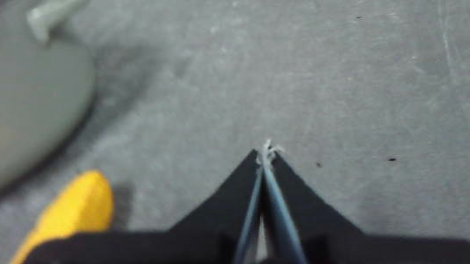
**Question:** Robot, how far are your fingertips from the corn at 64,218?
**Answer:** around 0.171 metres

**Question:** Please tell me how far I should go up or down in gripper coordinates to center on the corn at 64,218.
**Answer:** 0.091 metres down

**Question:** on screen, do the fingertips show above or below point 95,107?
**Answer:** below

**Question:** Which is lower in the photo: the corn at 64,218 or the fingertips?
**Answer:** the corn at 64,218

